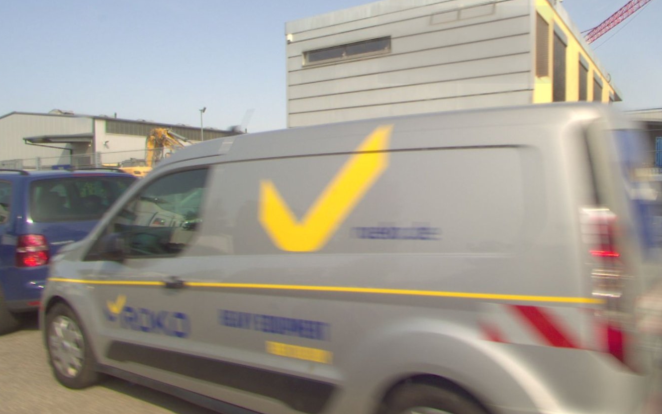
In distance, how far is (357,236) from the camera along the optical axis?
7.40ft

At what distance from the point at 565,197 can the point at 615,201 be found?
17 centimetres

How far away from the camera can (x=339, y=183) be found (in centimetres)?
234

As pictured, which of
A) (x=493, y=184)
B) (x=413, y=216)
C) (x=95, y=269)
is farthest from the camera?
(x=95, y=269)

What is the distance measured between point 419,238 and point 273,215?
857 mm

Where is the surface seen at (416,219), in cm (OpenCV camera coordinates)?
(37, 5, 208)

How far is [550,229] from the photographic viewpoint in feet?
5.61

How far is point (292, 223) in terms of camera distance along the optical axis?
2.49 m

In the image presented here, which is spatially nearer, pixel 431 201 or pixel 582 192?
pixel 582 192

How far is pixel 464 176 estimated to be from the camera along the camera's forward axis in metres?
1.98

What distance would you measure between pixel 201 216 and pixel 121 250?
2.45ft

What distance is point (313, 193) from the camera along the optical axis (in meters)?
2.43

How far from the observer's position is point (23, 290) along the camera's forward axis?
16.6ft

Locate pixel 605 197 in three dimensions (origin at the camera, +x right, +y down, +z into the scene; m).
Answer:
(0.98, -0.03, 1.66)

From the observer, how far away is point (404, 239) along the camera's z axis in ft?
6.83

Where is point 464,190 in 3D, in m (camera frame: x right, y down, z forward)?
(0.55, -0.07, 1.97)

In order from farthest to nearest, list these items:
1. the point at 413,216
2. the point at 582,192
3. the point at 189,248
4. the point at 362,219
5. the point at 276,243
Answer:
the point at 189,248 > the point at 276,243 > the point at 362,219 > the point at 413,216 > the point at 582,192

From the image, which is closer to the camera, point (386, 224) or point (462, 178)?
point (462, 178)

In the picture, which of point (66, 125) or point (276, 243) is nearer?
point (276, 243)

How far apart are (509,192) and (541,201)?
0.14m

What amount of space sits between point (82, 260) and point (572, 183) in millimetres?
3502

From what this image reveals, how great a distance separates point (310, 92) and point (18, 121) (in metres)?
54.3

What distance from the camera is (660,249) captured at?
6.17ft
